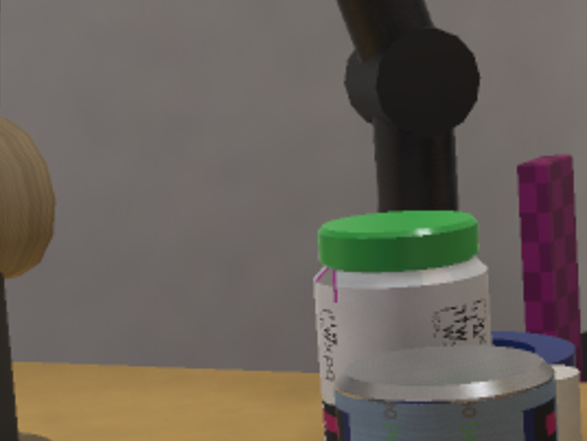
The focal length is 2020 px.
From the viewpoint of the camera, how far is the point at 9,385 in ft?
3.002

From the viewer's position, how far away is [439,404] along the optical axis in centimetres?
64.9

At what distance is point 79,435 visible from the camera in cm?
110.2

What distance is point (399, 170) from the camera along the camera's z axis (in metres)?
1.097
